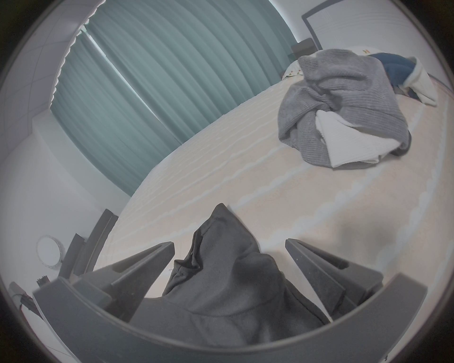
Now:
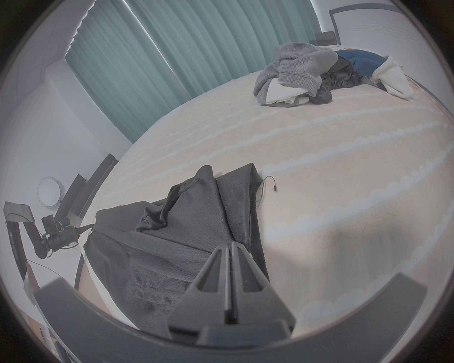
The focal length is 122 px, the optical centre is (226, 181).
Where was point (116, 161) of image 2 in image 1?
[115, 216]
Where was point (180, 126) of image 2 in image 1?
[174, 195]
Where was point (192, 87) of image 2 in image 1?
[181, 131]
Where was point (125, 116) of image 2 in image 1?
[118, 168]
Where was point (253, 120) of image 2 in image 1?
[326, 215]
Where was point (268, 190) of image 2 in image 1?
out of view
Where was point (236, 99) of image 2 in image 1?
[248, 147]
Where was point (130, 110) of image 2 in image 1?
[121, 161]
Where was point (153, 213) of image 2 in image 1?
moved
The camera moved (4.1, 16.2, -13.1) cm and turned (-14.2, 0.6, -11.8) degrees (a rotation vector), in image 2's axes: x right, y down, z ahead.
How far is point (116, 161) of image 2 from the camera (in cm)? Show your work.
Match in image 1: (115, 216)
Lens distortion: too large to triangulate
Estimated depth ≈ 176.0 cm
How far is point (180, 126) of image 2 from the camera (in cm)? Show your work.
Match in image 1: (174, 195)
Lens distortion: too large to triangulate
Estimated depth ≈ 50.1 cm
